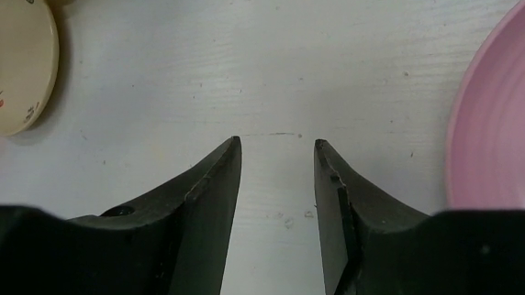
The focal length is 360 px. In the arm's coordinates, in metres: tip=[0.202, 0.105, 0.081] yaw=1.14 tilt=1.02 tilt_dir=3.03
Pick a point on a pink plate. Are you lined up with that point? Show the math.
Pink plate: at (517, 124)
Going straight down, the gripper lands at: (335, 141)
Error right in the picture ≈ 0.091 m
Error up in the picture ≈ 0.010 m
Picture right, in the arm's axes = (cos(yaw), sin(yaw)) = (cos(1.14), sin(1.14)) = (0.418, 0.909)
Picture up, in the arm's axes = (-sin(yaw), cos(yaw)) = (-0.909, 0.418)
Move = error right × picture right + error up × picture up = 0.091 × (0.418, 0.909) + 0.010 × (-0.909, 0.418) = (0.029, 0.087) m
New position = tip + move = (0.202, 0.105) + (0.029, 0.087) = (0.231, 0.192) m
Distance to move = √(0.029² + 0.087²) = 0.092 m
Lined up (within 0.02 m)? 0.092 ≥ 0.02, so no
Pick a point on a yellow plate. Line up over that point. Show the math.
Yellow plate: at (27, 32)
Going straight down, the gripper lands at: (335, 141)
Error right in the picture ≈ -0.320 m
Error up in the picture ≈ 0.100 m
Picture right, in the arm's axes = (cos(yaw), sin(yaw)) = (cos(1.14), sin(1.14)) = (0.418, 0.909)
Picture up, in the arm's axes = (-sin(yaw), cos(yaw)) = (-0.909, 0.418)
Move = error right × picture right + error up × picture up = -0.320 × (0.418, 0.909) + 0.100 × (-0.909, 0.418) = (-0.225, -0.249) m
New position = tip + move = (0.202, 0.105) + (-0.225, -0.249) = (-0.023, -0.144) m
Distance to move = √((-0.225)² + (-0.249)²) = 0.336 m
Lined up before moving (within 0.02 m)? 0.336 ≥ 0.02, so no
